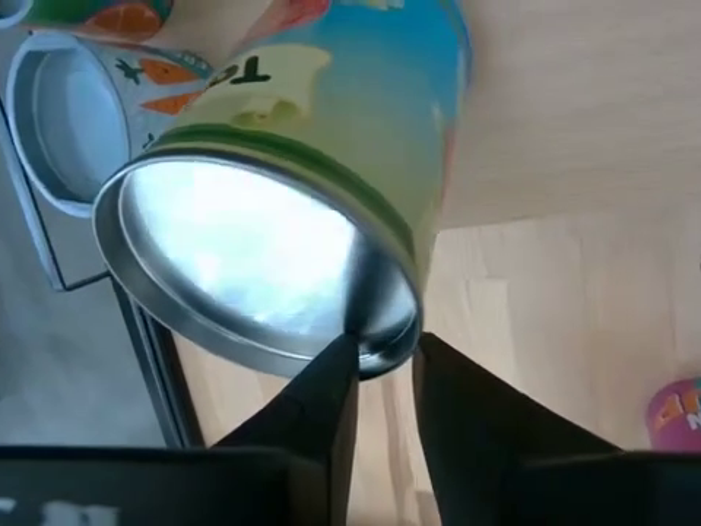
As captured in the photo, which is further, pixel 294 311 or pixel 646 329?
pixel 646 329

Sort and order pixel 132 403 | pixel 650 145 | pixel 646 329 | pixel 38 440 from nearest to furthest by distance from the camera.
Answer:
1. pixel 650 145
2. pixel 646 329
3. pixel 132 403
4. pixel 38 440

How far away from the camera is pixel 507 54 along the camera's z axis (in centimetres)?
15.7

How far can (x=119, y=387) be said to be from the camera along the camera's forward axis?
215.9 cm

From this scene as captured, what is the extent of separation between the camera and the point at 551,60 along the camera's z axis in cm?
15.2

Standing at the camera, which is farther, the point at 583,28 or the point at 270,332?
the point at 583,28

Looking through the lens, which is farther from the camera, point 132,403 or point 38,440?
point 38,440

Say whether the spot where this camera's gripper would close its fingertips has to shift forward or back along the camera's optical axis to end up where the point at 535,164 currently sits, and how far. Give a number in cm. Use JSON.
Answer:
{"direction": "forward", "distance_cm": 5.1}

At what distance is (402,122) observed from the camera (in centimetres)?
10.2

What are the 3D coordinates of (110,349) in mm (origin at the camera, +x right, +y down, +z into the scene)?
(-1094, 395, 2108)

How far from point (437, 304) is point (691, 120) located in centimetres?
22.5

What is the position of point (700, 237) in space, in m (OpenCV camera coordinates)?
(0.198, -0.014, 0.271)

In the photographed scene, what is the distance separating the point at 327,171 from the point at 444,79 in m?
0.061

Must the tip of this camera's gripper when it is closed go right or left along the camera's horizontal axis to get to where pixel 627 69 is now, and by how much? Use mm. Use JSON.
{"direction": "right", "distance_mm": 76}

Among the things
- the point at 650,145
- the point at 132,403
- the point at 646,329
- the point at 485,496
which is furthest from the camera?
the point at 132,403

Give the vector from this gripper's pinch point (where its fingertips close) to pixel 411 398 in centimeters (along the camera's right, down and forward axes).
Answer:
(4.1, 8.9, 27.3)

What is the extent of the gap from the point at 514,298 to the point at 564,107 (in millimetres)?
192

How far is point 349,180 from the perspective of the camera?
0.085m

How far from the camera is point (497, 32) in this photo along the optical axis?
6.21 inches

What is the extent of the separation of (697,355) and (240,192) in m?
0.307

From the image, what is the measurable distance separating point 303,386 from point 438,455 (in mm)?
29

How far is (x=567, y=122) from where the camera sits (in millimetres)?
153

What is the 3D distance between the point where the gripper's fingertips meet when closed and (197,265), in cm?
5.1

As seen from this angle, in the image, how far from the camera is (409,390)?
1.251 feet

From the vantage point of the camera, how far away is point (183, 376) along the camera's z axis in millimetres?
495

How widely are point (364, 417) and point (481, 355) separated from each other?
0.124 metres

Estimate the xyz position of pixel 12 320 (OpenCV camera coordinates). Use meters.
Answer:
(-1.775, 0.303, 2.410)
